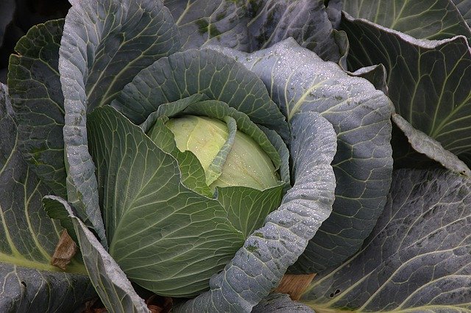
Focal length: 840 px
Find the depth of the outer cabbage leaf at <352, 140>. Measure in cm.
93.2

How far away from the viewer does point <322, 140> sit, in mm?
894

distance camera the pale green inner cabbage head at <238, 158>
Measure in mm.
929

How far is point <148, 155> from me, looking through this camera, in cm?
84.5

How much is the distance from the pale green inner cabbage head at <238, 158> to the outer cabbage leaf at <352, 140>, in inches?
5.1

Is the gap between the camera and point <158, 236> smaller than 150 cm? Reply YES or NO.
YES

